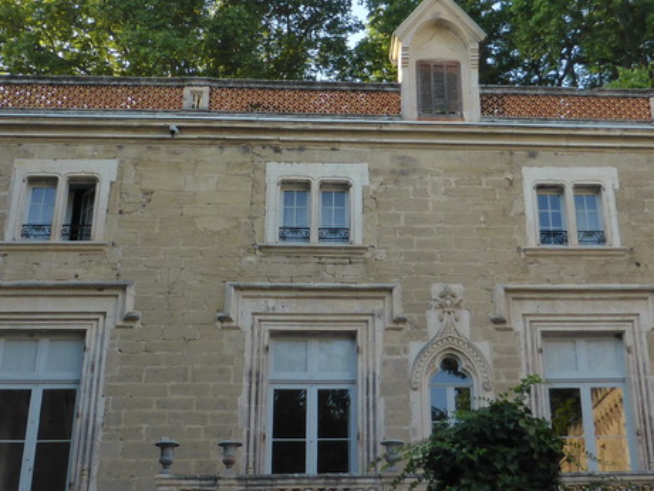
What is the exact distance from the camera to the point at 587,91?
18.6 m

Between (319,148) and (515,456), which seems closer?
(515,456)

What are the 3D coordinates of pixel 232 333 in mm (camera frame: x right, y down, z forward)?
(-1332, 1239, 16769)

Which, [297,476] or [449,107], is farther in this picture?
[449,107]

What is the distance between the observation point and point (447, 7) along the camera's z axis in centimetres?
1886

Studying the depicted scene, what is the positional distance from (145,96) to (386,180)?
4.13 meters

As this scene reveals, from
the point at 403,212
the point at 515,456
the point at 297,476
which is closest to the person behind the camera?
the point at 515,456

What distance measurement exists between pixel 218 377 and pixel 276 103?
4631 millimetres

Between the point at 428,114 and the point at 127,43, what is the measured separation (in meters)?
9.11

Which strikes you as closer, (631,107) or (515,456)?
(515,456)

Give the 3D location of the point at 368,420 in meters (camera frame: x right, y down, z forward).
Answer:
(0.60, 2.42, 16.36)

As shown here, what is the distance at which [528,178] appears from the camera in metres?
17.9

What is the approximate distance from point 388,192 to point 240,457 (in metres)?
4.55

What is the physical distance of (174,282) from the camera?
17057 mm

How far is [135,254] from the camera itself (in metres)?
17.2

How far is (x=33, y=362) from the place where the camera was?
16883 millimetres

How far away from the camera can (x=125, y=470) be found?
16.0 m

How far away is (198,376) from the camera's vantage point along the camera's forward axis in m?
16.5

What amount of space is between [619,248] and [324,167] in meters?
4.68

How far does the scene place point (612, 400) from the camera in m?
16.7

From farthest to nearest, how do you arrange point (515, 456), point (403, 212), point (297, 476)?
point (403, 212)
point (297, 476)
point (515, 456)

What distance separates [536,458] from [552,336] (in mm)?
6265

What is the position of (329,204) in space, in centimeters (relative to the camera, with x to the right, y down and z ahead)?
(4, -64, 1782)
